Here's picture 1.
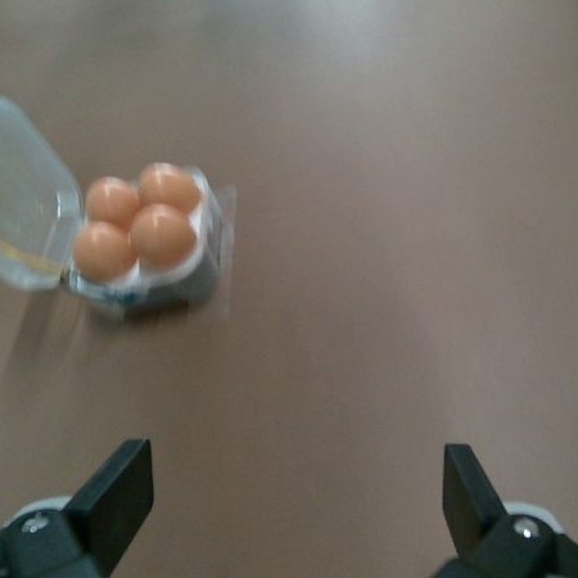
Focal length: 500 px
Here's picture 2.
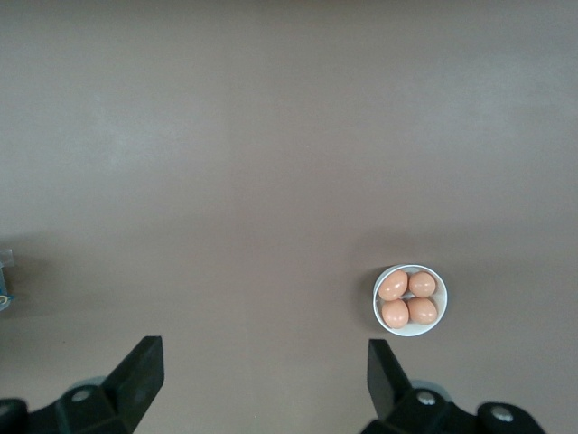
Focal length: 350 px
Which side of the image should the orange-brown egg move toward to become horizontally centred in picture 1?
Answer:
right
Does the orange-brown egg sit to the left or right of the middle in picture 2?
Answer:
right
